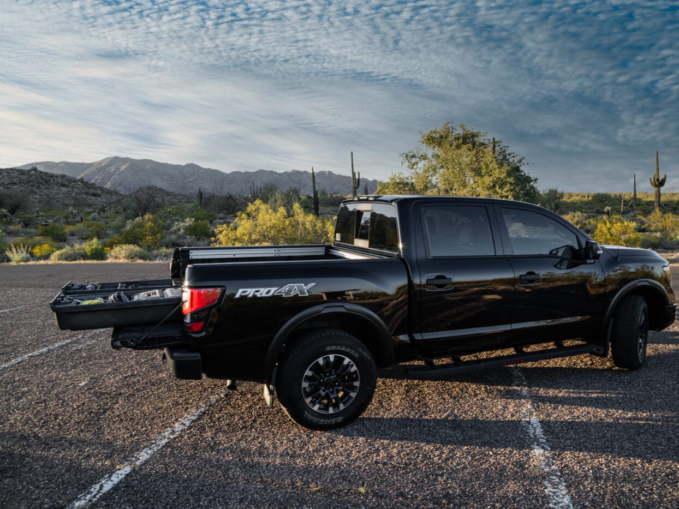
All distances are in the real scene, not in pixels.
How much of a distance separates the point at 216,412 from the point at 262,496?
148 centimetres

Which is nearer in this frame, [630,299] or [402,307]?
[402,307]

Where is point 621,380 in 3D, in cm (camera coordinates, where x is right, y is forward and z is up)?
(299, 489, -134)

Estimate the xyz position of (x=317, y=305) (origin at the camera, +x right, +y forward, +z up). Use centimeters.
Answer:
(-17, 387, -42)

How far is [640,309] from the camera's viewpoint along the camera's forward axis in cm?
508

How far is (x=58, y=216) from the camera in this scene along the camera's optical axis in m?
44.0

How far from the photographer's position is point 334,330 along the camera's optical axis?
3.96 metres

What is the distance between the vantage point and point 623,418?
399 cm

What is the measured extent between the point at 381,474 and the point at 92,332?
6112mm

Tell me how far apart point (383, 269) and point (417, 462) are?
1560 millimetres

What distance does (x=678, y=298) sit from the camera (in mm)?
9424

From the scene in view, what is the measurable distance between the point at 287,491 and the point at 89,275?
1376 centimetres

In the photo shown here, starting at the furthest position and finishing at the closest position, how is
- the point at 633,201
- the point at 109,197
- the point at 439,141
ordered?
1. the point at 109,197
2. the point at 633,201
3. the point at 439,141

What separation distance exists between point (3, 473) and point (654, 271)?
6.42m

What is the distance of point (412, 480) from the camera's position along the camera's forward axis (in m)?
3.16

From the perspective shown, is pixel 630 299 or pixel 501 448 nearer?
pixel 501 448

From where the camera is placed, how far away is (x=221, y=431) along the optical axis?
3965mm

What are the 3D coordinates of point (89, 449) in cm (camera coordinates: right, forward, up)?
(-193, 372, -151)

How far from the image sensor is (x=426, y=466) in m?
3.33

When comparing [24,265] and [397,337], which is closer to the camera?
[397,337]

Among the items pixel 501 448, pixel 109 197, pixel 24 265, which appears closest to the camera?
pixel 501 448

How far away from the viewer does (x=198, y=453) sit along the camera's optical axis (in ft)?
11.8

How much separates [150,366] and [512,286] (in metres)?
4.27
